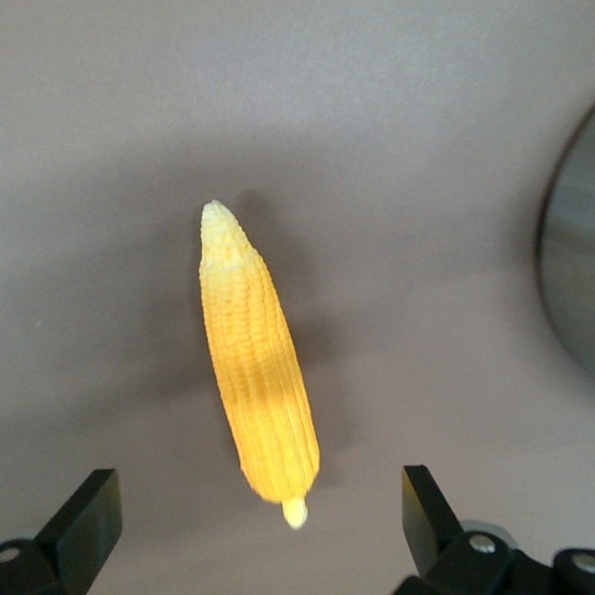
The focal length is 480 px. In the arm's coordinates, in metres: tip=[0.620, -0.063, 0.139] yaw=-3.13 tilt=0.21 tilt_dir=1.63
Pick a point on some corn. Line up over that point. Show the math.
Corn: pixel (254, 358)
Going straight down, the gripper lands at: (270, 346)
Gap right in the image ≈ -0.009 m
Gap up in the image ≈ -0.006 m
Image right, in the arm's axes = (cos(yaw), sin(yaw)) = (cos(-3.13), sin(-3.13)) = (-1.000, -0.012)
Image up, in the arm's axes = (-sin(yaw), cos(yaw)) = (0.012, -1.000)
Move = gap right · image right + gap up · image up = -0.009 · (-1.000, -0.012) + (-0.006) · (0.012, -1.000) = (0.009, 0.006) m
New position = tip + move = (0.620, -0.063) + (0.009, 0.006) = (0.629, -0.057) m
Length of the move = √(0.009² + 0.006²) = 0.011 m
Lined up before moving (within 0.02 m)? 0.011 < 0.02, so yes
